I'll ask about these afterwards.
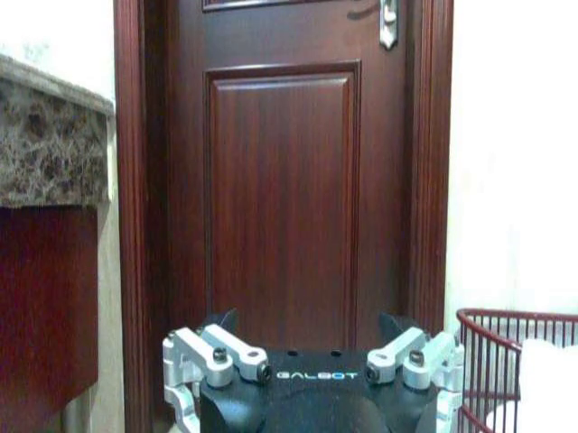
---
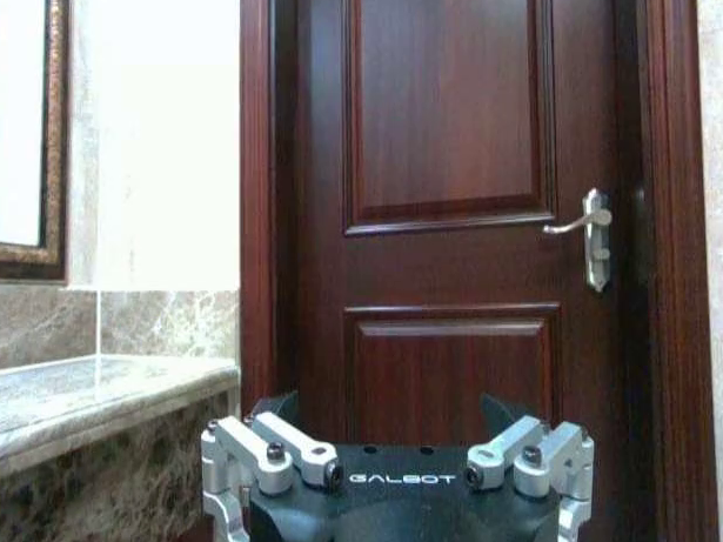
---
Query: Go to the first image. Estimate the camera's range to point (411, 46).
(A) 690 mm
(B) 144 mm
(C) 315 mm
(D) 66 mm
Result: A
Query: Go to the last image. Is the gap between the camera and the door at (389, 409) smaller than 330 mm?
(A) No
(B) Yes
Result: A
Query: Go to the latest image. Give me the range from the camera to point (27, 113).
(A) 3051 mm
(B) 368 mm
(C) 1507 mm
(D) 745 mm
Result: D
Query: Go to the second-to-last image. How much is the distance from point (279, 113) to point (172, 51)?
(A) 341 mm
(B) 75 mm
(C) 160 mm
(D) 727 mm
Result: A
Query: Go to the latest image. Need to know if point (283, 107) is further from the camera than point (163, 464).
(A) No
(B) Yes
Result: B
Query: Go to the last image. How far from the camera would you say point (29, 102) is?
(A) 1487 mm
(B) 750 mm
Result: B
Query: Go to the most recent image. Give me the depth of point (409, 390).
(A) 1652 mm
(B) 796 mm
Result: B
